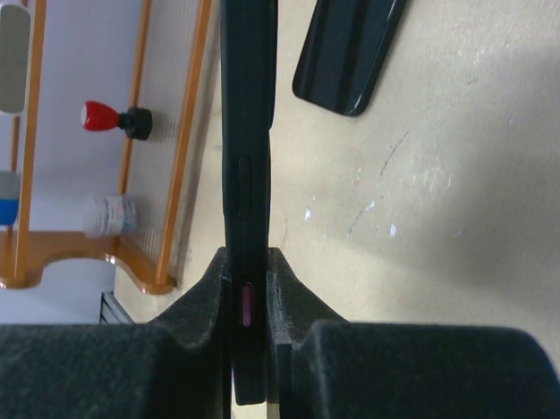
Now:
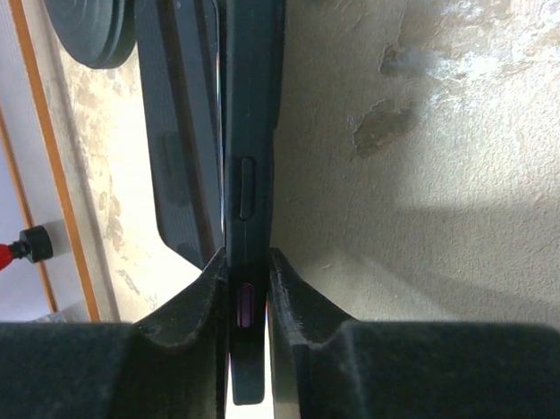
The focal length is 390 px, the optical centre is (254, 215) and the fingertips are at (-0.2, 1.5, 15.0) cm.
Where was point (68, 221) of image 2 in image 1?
[188, 105]
